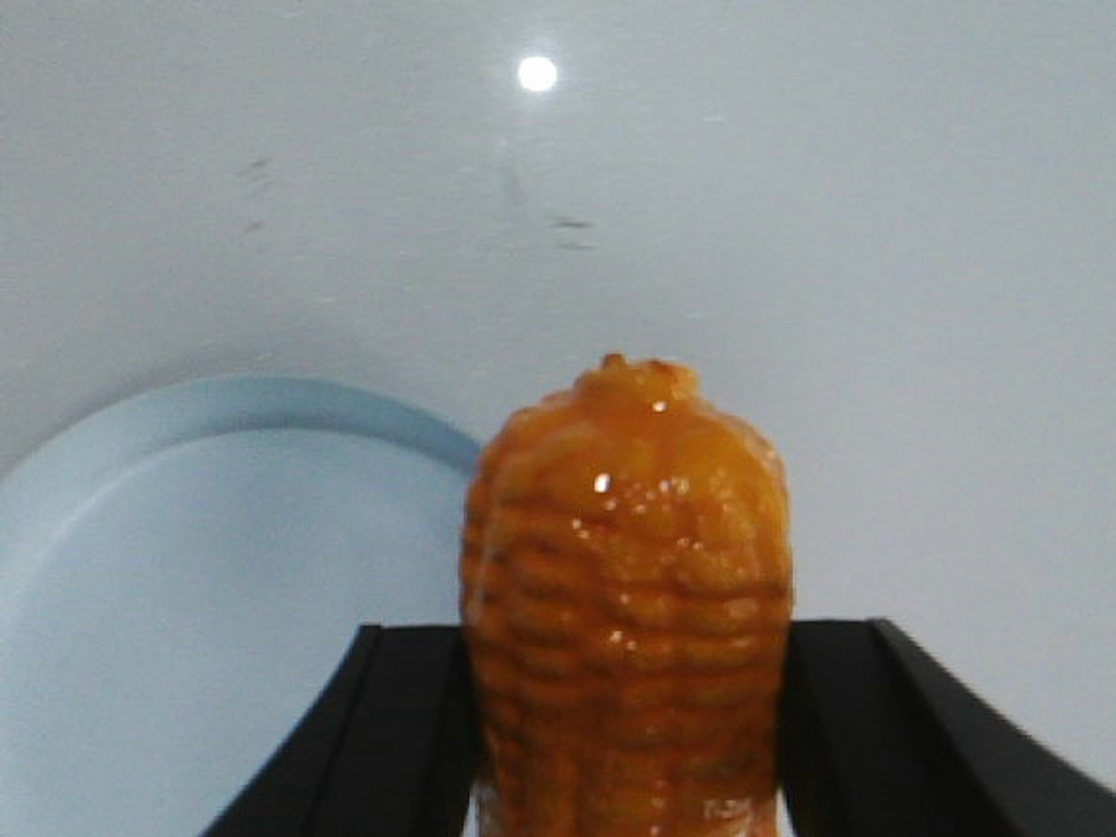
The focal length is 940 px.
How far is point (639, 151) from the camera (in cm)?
28.2
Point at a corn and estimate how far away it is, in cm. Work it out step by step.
Position in the image: (626, 557)
Endpoints: (468, 639), (784, 639)
Apparent size = 784 − 468 = 316 px
Real size ≈ 3.6 cm
Distance = focal length × real size ÷ apparent size = 940 × 3.6 ÷ 316 = 10.7 cm
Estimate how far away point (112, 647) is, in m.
0.253
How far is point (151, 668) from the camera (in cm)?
25.2
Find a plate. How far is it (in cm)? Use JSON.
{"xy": [202, 543], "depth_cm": 25.7}
